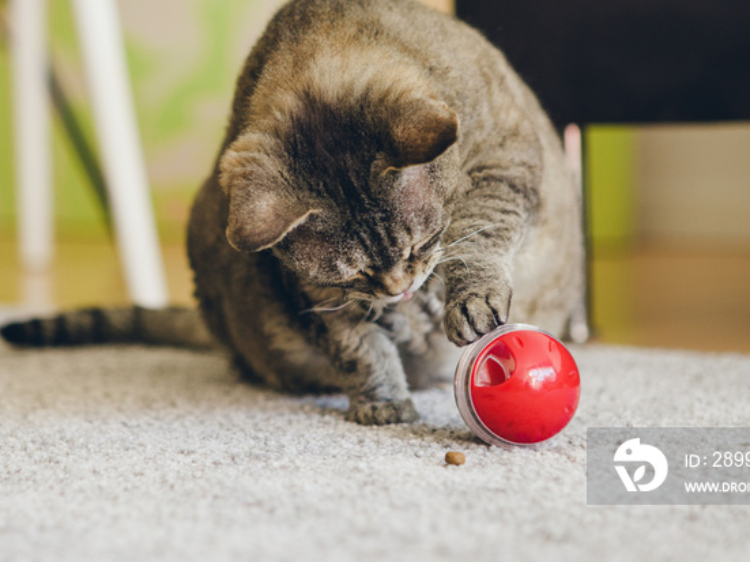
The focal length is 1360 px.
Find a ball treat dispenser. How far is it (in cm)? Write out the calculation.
Location: (516, 385)
Opposite edges: (455, 399), (579, 373)
Size in pixels = sqrt((579 - 455)^2 + (399 - 373)^2) = 127 px
True size ≈ 7.3 cm
Distance from the camera = focal length * true size / size in pixels = 1360 * 7.3 / 127 = 78.2 cm
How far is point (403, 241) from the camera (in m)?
0.814
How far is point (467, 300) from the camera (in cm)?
81.4
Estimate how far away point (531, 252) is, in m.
0.930
